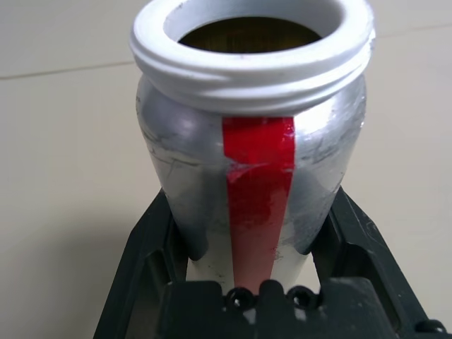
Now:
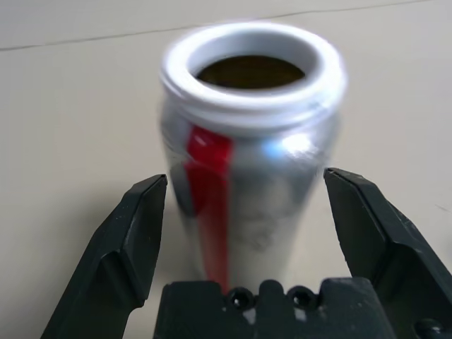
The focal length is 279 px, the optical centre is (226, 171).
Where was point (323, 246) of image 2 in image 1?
hidden
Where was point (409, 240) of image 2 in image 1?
on the gripper
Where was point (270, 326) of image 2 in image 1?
on the gripper
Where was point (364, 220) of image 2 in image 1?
on the gripper
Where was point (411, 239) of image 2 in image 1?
on the gripper
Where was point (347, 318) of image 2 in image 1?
on the gripper
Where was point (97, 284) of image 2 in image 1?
on the gripper
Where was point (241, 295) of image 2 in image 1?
on the gripper
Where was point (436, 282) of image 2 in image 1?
on the gripper
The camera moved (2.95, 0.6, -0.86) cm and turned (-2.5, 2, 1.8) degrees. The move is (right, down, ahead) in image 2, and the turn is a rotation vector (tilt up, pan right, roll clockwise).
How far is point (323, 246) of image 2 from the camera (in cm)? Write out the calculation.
Match in image 1: hidden, so can't triangulate
Estimated depth ≈ 17.3 cm
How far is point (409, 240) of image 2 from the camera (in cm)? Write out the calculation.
Match in image 1: it moves with the camera, so can't triangulate
Estimated depth ≈ 7.6 cm
